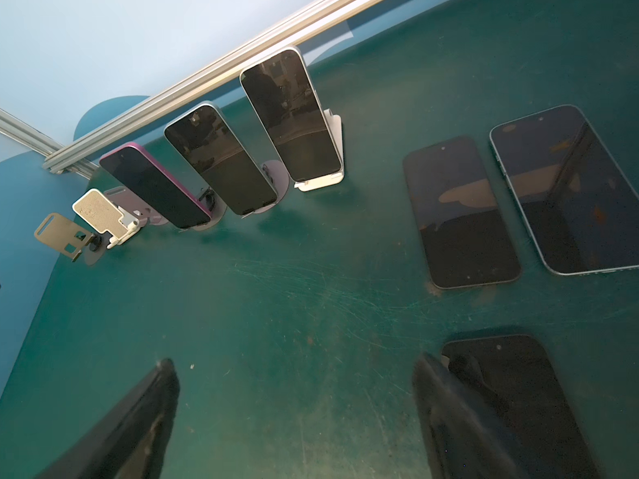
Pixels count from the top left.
Q: From the camera's perspective, is 'to the left of the dark flat phone located at [523, 396]' a wrong description of where the white phone located at [292, 117] is?
A: no
Q: Seen from the camera, does reaching the white phone located at [292, 117] from its right put the hand between the dark flat phone located at [523, 396] and the white phone located at [292, 117]?
A: yes
Q: Does `assert z(the white phone located at [292, 117]) <= z(the dark flat phone located at [523, 396])` pass, with z the distance along the camera's optical axis?
A: no
Q: Adding atmospheric haze in post, where far objects fade toward gray, which of the dark flat phone located at [523, 396] or the white phone located at [292, 117] would keep more of its original color?
A: the dark flat phone
